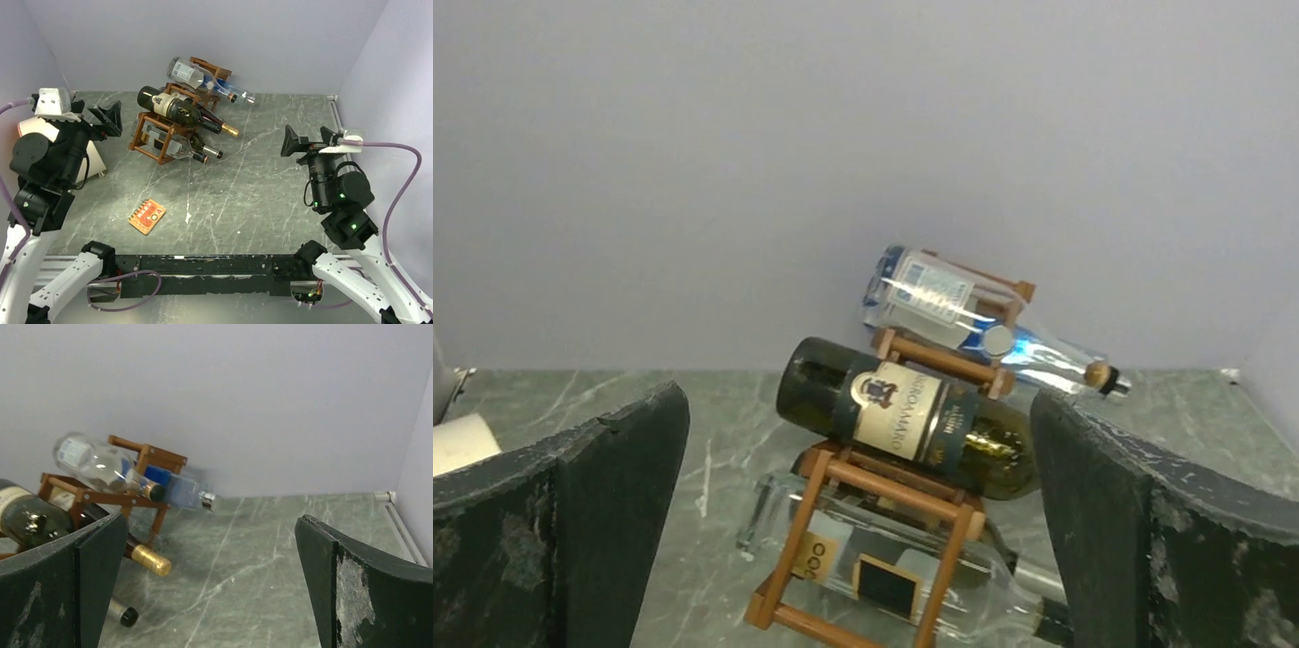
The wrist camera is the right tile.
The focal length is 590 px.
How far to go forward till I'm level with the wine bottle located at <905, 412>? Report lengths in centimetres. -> Roughly 14.6 centimetres.
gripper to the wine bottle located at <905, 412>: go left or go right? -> For the wine bottle located at <905, 412>, it's right.
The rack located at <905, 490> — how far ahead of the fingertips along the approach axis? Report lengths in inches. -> Roughly 3.4 inches ahead of the tips.
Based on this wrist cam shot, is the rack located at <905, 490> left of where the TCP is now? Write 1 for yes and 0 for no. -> 0
